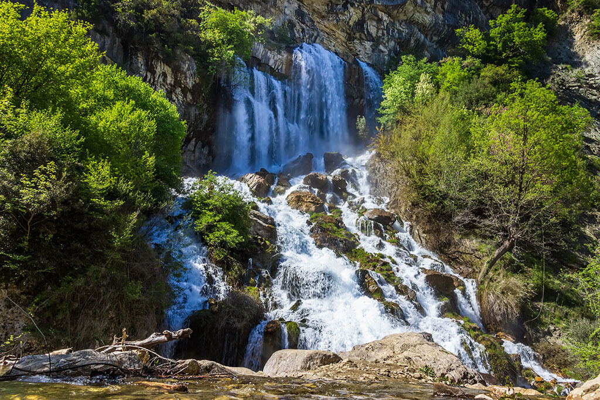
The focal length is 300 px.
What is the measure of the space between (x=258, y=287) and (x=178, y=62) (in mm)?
21060

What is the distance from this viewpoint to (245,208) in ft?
53.7

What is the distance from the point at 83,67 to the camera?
1262cm

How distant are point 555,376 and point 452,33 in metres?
39.5

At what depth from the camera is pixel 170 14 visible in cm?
2602

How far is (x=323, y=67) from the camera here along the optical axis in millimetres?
36062

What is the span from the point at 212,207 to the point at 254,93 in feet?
60.9

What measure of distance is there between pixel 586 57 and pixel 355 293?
36.6m

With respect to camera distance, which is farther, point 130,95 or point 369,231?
point 369,231

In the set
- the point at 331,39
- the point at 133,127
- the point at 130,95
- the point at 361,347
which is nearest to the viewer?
the point at 361,347

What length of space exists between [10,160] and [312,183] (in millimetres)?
19234

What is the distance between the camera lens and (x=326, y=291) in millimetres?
14625

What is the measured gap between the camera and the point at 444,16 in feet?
124

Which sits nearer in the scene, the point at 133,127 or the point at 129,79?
the point at 133,127

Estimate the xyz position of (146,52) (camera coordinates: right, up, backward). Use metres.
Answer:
(-12.48, 12.03, -24.75)

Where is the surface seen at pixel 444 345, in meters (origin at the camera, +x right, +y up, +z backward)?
(5.85, -5.89, -12.31)

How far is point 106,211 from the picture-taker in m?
9.00

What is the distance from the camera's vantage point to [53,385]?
10.4 feet

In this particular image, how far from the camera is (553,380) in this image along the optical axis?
33.2 ft

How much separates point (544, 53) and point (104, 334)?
139 ft

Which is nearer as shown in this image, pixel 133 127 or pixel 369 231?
pixel 133 127

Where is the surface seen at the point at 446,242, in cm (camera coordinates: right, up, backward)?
(936, -274, -1945)

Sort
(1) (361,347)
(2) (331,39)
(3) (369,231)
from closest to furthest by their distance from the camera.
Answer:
(1) (361,347) < (3) (369,231) < (2) (331,39)
